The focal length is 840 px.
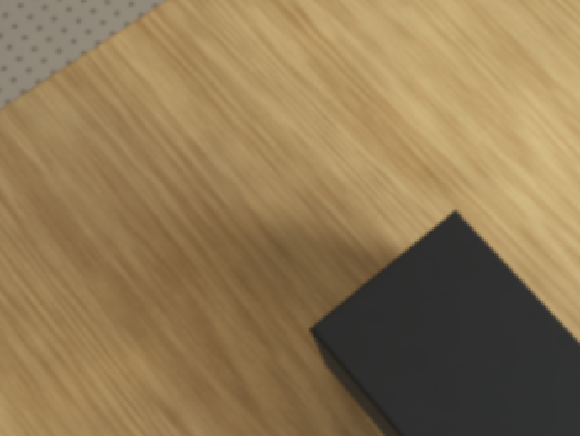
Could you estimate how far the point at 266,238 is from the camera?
0.222 meters

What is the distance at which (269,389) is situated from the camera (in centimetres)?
20.8

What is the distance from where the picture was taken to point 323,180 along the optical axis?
22.6 cm

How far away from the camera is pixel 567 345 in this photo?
0.160 m

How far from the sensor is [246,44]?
24.3cm

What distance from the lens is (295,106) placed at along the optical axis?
0.235 metres

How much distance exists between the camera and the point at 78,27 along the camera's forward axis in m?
1.195
